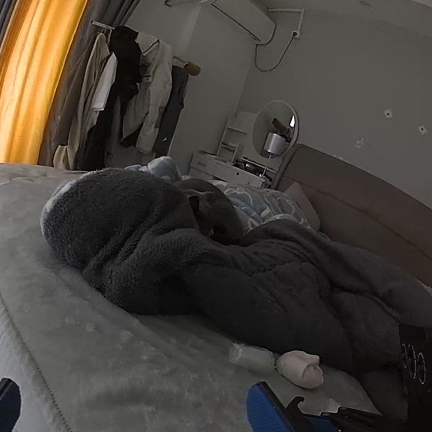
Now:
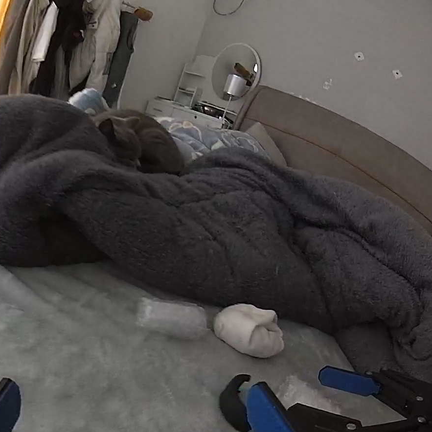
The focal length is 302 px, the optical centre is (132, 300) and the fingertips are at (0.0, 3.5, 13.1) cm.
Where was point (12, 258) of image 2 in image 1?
[137, 307]
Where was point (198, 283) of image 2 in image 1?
[266, 334]
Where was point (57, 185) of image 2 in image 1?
[183, 258]
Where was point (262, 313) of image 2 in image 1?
[311, 357]
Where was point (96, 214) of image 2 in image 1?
[205, 281]
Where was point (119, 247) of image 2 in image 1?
[216, 305]
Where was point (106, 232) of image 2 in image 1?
[209, 294]
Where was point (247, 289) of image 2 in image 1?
[298, 339]
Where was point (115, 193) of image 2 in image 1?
[219, 267]
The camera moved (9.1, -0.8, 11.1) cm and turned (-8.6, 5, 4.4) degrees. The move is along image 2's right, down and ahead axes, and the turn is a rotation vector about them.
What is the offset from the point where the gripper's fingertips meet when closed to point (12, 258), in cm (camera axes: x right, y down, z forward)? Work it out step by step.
In image 1: (137, 307)
Lens distortion: too large to triangulate
Depth by eye ≈ 28.5 cm
Right of the camera ≈ -12.0 cm
Down from the camera ≈ -4.2 cm
Offset = (right, down, depth) − fingertips = (-12.0, -4.2, 28.5) − (0.0, 3.5, 13.1) = (-12.0, -7.7, 15.4) cm
Between the fingers? no
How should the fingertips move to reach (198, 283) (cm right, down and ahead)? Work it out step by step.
In image 1: (266, 334)
Lens distortion: too large to triangulate
Depth by eye ≈ 31.9 cm
Right of the camera ≈ 7.1 cm
Down from the camera ≈ -1.9 cm
Offset = (right, down, depth) − fingertips = (7.1, -1.9, 31.9) − (0.0, 3.5, 13.1) = (7.1, -5.4, 18.8) cm
Between the fingers? no
